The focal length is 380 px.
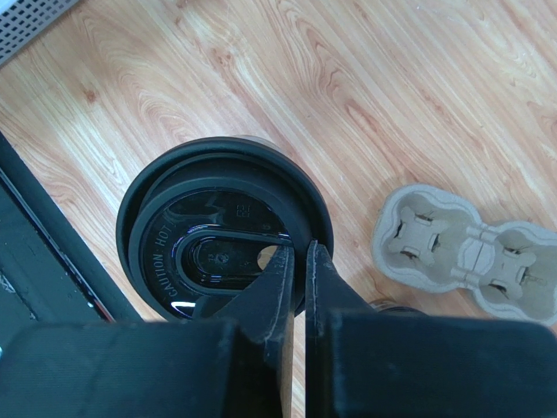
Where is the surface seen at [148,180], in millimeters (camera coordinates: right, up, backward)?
(-50, 11, -148)

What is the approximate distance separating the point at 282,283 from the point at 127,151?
0.424 meters

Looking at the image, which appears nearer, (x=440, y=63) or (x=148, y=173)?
(x=148, y=173)

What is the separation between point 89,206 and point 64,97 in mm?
140

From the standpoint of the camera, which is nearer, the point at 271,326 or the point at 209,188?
the point at 271,326

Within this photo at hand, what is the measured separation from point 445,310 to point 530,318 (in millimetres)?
90

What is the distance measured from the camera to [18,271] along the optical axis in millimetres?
473

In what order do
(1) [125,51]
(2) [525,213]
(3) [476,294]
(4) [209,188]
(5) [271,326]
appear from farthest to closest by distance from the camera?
1. (1) [125,51]
2. (2) [525,213]
3. (3) [476,294]
4. (4) [209,188]
5. (5) [271,326]

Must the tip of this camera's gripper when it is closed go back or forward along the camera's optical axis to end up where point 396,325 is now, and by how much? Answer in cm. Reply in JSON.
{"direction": "back", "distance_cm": 11.6}

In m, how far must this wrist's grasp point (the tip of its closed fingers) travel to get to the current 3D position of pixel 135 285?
0.066

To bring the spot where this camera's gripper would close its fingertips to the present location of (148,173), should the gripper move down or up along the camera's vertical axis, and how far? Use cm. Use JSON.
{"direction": "up", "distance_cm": 3.0}

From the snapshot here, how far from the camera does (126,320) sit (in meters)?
0.470

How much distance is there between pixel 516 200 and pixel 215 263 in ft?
1.392

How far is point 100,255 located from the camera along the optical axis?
1.542ft

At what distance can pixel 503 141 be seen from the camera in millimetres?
438

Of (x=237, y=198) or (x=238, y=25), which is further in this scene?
(x=238, y=25)

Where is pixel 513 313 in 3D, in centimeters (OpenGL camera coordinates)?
(24.4, -10.8, -37.3)

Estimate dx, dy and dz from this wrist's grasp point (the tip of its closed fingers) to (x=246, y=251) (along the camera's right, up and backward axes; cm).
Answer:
(-2.0, 0.0, 0.0)

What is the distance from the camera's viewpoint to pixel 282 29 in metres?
0.459

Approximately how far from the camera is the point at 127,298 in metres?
0.470

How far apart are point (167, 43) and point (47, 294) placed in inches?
13.46

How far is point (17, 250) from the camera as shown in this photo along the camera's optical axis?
47.5 cm

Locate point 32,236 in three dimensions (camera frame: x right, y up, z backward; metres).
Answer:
(-0.303, -0.034, -0.476)

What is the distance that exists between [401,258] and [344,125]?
171mm

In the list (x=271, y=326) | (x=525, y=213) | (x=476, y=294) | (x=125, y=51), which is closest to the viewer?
(x=271, y=326)

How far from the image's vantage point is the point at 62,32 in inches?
18.81

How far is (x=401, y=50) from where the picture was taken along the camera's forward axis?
17.65 inches
